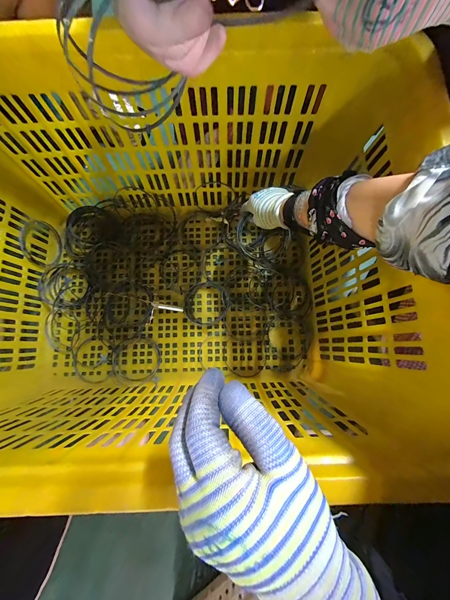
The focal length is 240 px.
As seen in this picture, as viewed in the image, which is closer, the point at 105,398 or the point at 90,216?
the point at 105,398

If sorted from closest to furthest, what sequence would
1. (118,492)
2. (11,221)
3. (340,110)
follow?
1. (118,492)
2. (340,110)
3. (11,221)

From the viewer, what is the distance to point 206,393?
16.5 cm

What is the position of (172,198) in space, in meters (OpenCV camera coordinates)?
(-0.147, -0.283, 0.679)

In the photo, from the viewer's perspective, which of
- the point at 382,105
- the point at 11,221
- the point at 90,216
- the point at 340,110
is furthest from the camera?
the point at 90,216

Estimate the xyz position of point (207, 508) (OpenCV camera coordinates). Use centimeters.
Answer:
(-1.0, 11.2, 13.1)

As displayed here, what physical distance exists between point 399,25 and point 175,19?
18.9cm

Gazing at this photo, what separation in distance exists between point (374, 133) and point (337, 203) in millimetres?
226

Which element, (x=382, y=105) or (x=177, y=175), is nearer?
(x=382, y=105)

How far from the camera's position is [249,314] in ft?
2.186

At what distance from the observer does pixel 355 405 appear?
0.396m

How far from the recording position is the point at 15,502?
23.2 cm

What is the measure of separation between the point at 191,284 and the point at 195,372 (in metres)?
0.239

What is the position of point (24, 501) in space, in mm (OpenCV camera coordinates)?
(-191, 192, 232)

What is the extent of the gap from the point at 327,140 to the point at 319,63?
0.133 m

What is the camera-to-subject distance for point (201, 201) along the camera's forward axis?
700 mm

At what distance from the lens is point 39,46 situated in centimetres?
36.7

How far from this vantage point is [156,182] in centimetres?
63.1

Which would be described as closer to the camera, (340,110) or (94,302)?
(340,110)

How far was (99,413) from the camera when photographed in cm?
44.9

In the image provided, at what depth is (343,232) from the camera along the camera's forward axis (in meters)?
0.318

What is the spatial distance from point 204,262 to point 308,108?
0.409 m

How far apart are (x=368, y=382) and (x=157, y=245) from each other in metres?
0.601
